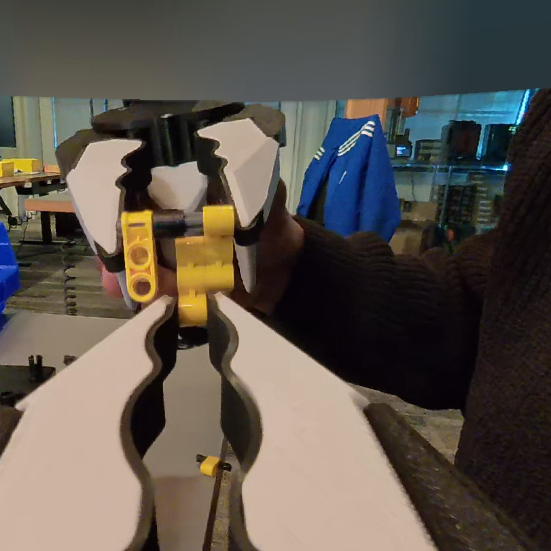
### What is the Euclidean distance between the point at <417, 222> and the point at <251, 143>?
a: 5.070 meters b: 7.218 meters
a

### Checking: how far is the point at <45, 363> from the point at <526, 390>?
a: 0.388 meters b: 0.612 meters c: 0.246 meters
a

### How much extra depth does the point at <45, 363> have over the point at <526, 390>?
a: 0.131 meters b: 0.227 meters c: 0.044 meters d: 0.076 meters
b

